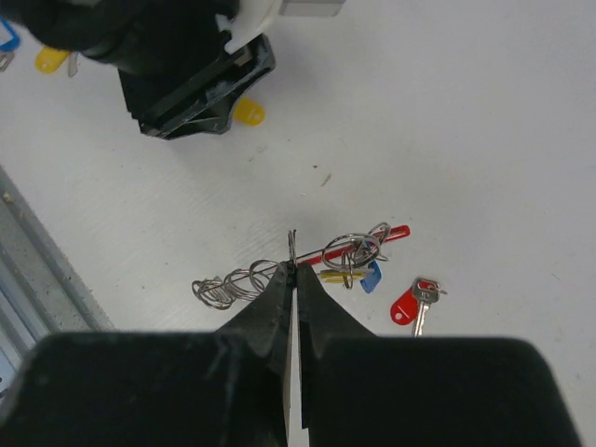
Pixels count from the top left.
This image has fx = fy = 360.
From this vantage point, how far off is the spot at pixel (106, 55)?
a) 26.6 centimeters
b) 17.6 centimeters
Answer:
b) 17.6 centimeters
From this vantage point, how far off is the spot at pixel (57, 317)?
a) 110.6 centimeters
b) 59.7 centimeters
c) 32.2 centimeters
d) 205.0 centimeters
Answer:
c) 32.2 centimeters
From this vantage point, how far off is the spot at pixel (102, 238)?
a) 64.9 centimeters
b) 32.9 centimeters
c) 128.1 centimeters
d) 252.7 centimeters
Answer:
b) 32.9 centimeters
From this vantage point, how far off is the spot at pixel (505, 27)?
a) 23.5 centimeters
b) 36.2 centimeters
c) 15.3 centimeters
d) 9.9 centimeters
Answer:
b) 36.2 centimeters
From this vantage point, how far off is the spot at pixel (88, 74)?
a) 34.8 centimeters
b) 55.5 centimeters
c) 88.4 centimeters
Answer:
a) 34.8 centimeters
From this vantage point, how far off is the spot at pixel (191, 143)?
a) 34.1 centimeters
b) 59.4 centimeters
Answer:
a) 34.1 centimeters
